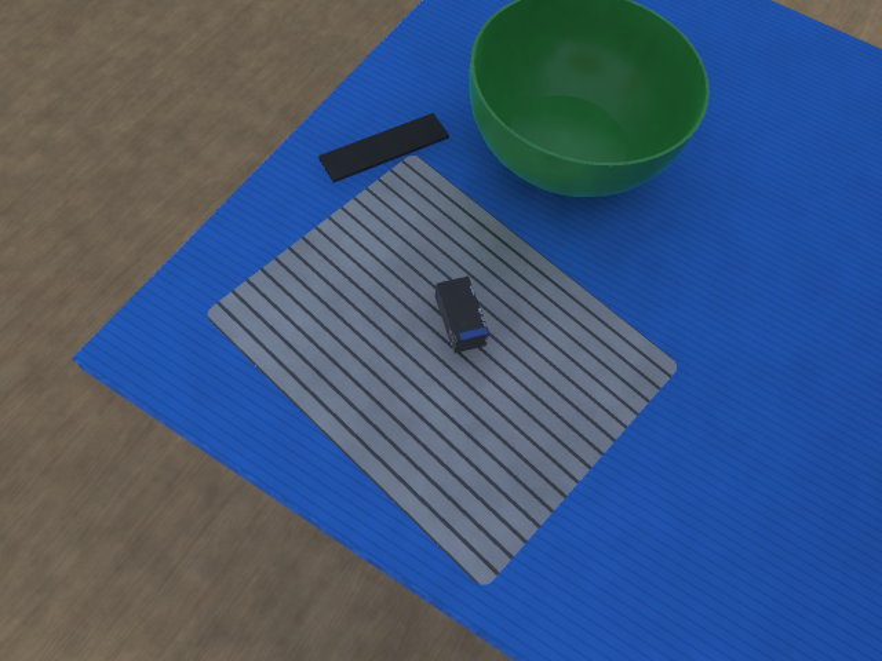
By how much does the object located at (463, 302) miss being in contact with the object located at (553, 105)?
11.1cm
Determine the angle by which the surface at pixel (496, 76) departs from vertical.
34°
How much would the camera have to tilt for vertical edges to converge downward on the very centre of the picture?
27°
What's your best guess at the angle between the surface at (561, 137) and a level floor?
0°
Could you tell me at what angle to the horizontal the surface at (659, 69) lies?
72°
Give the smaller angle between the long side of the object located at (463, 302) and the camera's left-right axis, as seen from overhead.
73°
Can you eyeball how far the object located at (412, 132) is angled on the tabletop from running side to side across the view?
29°
